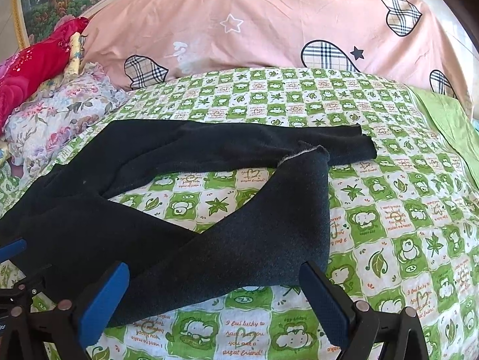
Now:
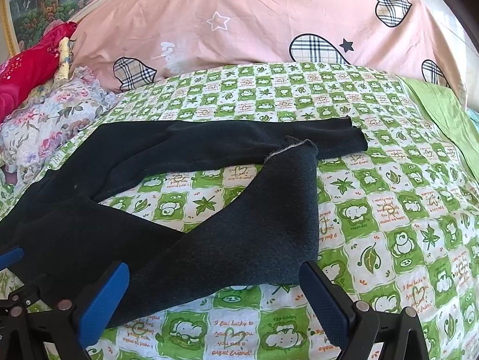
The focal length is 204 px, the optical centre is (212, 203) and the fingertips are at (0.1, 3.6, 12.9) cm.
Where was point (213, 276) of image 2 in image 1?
[229, 275]
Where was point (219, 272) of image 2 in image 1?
[235, 272]
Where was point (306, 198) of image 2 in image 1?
[319, 202]
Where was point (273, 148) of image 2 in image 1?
[286, 152]
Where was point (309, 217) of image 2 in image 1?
[321, 221]
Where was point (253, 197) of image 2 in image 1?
[266, 199]
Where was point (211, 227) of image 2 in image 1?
[226, 227]
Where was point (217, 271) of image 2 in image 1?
[233, 271]
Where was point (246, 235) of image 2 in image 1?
[259, 236]
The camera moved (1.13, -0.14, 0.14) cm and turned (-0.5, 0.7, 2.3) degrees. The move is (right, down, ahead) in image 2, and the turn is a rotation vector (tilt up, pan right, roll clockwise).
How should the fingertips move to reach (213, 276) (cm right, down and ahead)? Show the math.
In image 1: (229, 275)
Lens distortion: too large to triangulate
Depth: about 13.8 cm
Right of the camera: about 0.0 cm
Down from the camera: about 5.1 cm
From the fingertips = (right, down, depth) - fingertips = (0.0, 5.1, 13.8) - (0.1, 3.6, 12.9) = (-0.1, 1.5, 0.9) cm
If I closed now, would that point be between the fingertips? maybe
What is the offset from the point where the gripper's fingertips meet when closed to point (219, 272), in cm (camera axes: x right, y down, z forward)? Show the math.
In image 1: (235, 272)
Lens distortion: small
With the camera's turn undone = (235, 272) rotated by (0.5, -0.7, -2.3) degrees = (235, 269)
Parallax in x = 235 - 219 = 16 px
Pixels from centre = 235 - 212 = 23 px
Depth = (focal length * move right - pixels from centre * move ahead) / parallax = (204 * 1.13 - 23 * 0.14) / 16 = (230.52 - 3.22) / 16 = 227.3 / 16 = 14.2 cm
Right of the camera: about 0.5 cm
Down from the camera: about 5.0 cm
From the fingertips = (right, down, depth) - fingertips = (0.5, 5.0, 14.2) - (0.1, 3.6, 12.9) = (0.4, 1.4, 1.3) cm
If I closed now, would that point be between the fingertips? maybe
